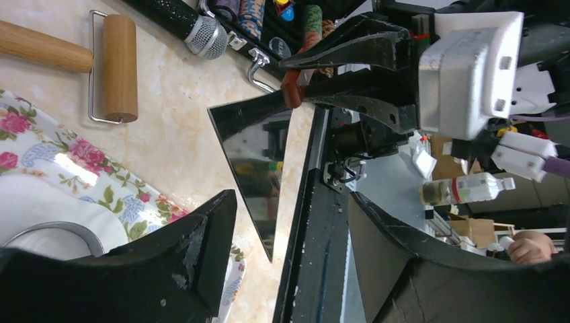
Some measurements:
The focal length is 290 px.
As the camera sees it, are both 'the gripper isn't right of the black microphone @ (198, 29)' and 'the black microphone @ (198, 29) isn't left of the gripper' true?
No.

Which side of centre, right or left, is the only one the small roller @ (26, 44) is absent from?
Right.

If the black microphone @ (198, 29) were packed so it is in the same image column as the small roller @ (26, 44), would that mean pushing it right?
No.

Where, right or left, would the floral tray @ (44, 151) be in a left-right mirrored copy of the picture?
Right.

With pixel columns counted from the left edge, is the centre column minus the floral tray @ (44, 151)'s column positive or negative?
Positive.

